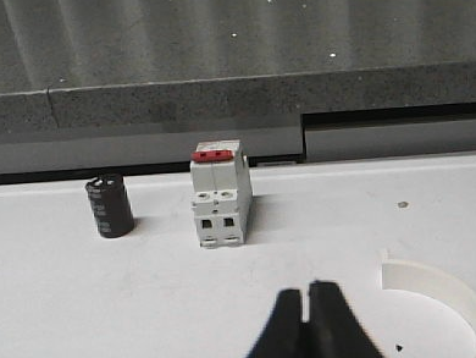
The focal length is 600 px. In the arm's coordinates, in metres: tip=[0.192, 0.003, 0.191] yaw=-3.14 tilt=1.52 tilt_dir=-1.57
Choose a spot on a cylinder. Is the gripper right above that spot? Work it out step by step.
Cylinder: at (106, 193)
Spot straight below the gripper: below the picture
Error right in the picture ≈ -0.174 m
Error up in the picture ≈ 0.342 m
Picture right, in the arm's axes = (cos(yaw), sin(yaw)) = (cos(-3.14), sin(-3.14)) = (-1.000, -0.002)
Picture up, in the arm's axes = (-sin(yaw), cos(yaw)) = (0.002, -1.000)
Move = error right · picture right + error up · picture up = -0.174 · (-1.000, -0.002) + 0.342 · (0.002, -1.000) = (0.175, -0.342) m
New position = tip + move = (0.192, 0.003) + (0.175, -0.342) = (0.367, -0.339) m
Length of the move = √(0.175² + (-0.342)²) = 0.384 m
Lined up (within 0.02 m)? 0.384 ≥ 0.02, so no
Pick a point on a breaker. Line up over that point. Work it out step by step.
Breaker: at (217, 166)
Spot straight below the gripper: below the picture
Error right in the picture ≈ -0.079 m
Error up in the picture ≈ 0.329 m
Picture right, in the arm's axes = (cos(yaw), sin(yaw)) = (cos(-3.14), sin(-3.14)) = (-1.000, -0.002)
Picture up, in the arm's axes = (-sin(yaw), cos(yaw)) = (0.002, -1.000)
Move = error right · picture right + error up · picture up = -0.079 · (-1.000, -0.002) + 0.329 · (0.002, -1.000) = (0.080, -0.329) m
New position = tip + move = (0.192, 0.003) + (0.080, -0.329) = (0.272, -0.326) m
Length of the move = √(0.080² + (-0.329)²) = 0.339 m
Lined up to begin with (within 0.02 m)? 0.339 ≥ 0.02, so no
